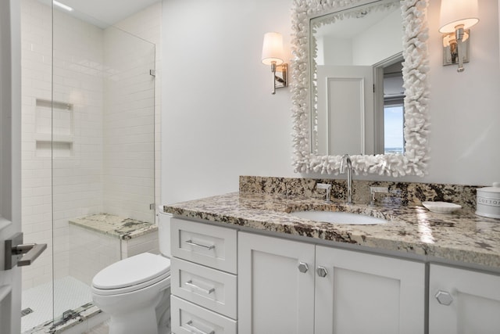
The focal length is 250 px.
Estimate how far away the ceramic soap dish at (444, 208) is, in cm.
98.8
